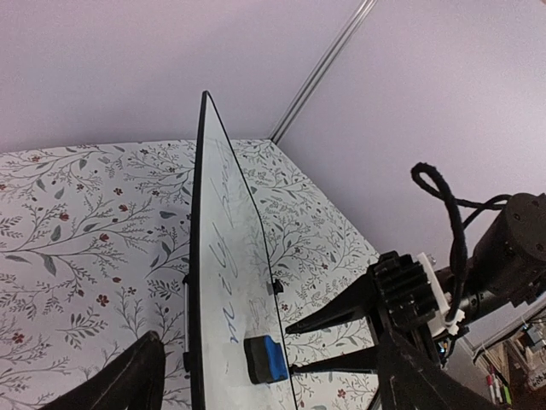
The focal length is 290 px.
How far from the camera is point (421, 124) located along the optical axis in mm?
731

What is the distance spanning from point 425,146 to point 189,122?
0.643 m

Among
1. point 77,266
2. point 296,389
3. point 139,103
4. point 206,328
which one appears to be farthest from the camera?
point 139,103

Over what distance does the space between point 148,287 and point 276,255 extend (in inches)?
10.75

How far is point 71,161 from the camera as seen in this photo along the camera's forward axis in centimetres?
44.9

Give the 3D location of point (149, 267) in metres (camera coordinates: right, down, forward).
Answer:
(-0.180, 0.100, 0.402)

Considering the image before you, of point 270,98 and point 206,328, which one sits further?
point 270,98

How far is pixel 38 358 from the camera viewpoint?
0.222m

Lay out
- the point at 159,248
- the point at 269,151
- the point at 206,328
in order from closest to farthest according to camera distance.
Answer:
1. the point at 206,328
2. the point at 159,248
3. the point at 269,151

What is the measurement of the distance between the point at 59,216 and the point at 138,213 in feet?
0.453

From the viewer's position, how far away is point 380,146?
0.818 meters

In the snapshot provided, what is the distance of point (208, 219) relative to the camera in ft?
0.736

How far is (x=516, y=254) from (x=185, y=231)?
472 mm

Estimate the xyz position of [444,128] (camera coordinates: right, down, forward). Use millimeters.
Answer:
(485, -201, 693)

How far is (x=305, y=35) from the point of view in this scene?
718mm

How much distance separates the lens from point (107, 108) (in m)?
0.494

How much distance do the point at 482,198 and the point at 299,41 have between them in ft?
2.191

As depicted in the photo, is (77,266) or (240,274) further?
(77,266)

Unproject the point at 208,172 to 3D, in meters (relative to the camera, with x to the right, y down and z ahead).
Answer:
(-0.057, -0.027, 0.264)

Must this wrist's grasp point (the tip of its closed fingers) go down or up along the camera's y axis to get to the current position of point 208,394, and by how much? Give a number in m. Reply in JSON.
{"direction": "down", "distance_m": 0.046}

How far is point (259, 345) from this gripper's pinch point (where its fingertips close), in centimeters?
12.9

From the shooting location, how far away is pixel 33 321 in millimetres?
247

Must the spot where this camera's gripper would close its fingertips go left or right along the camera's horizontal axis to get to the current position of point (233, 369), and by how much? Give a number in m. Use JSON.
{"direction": "left", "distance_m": 0.025}

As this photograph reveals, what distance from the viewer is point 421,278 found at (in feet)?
0.412

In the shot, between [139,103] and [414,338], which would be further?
[139,103]

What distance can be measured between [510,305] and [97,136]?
1176mm

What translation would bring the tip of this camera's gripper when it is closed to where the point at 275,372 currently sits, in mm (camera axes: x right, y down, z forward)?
(3, 78, 101)
